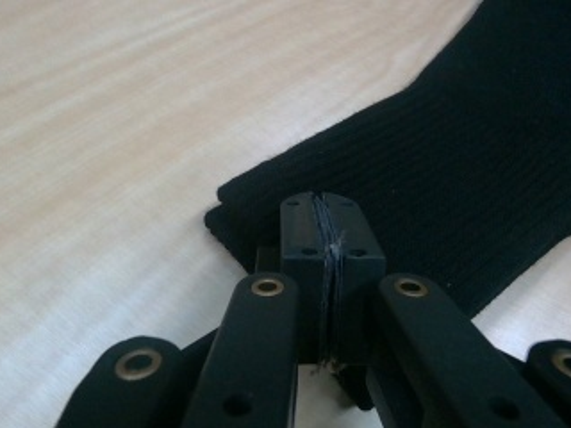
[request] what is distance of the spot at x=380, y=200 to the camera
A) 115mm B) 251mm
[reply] A)
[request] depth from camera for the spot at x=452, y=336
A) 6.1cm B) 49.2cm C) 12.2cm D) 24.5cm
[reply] A)
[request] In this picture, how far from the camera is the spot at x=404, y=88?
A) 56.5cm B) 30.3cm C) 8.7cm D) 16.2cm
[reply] D)
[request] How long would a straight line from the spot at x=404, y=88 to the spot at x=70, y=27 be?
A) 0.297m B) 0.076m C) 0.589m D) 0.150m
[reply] D)
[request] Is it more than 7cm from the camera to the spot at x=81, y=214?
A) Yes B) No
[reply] A)
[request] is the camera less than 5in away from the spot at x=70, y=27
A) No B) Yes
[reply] A)
